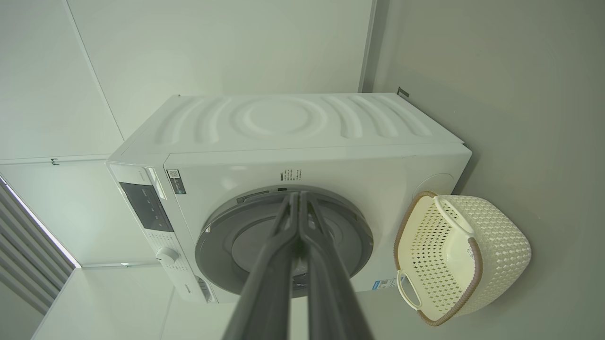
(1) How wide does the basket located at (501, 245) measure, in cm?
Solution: 30.3 cm
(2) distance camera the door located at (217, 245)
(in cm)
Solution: 56.9 cm
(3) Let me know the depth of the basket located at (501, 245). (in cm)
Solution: 39.9 cm
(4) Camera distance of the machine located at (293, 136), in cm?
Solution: 54.5 cm
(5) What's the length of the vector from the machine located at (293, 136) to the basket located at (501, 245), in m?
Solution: 0.452 m
